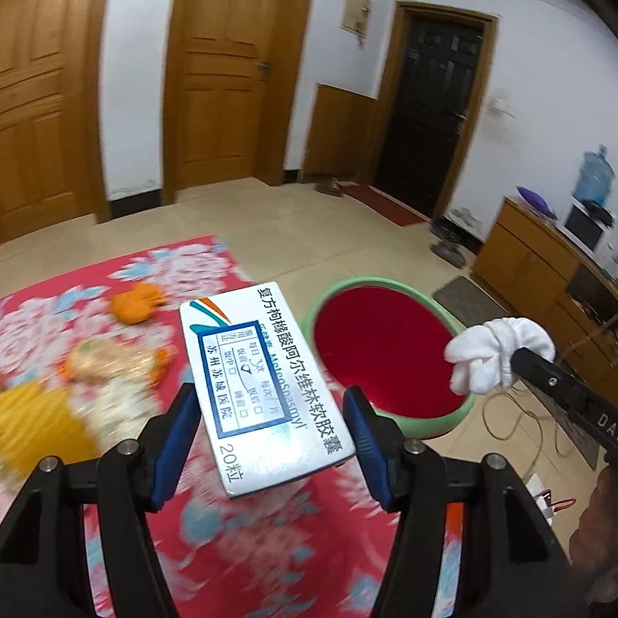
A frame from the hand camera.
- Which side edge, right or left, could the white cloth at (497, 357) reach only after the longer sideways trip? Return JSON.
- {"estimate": "left"}
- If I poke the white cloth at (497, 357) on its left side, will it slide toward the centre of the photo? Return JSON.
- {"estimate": "no"}
